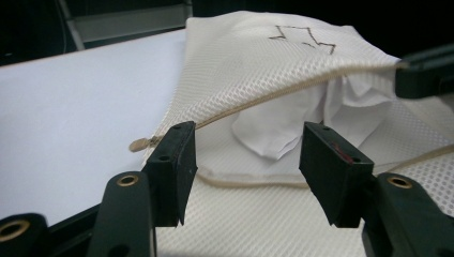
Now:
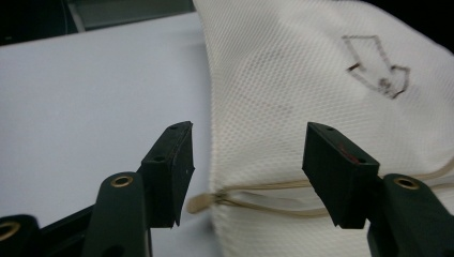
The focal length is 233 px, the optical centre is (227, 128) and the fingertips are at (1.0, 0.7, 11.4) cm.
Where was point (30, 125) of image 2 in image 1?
[40, 133]
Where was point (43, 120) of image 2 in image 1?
[52, 129]
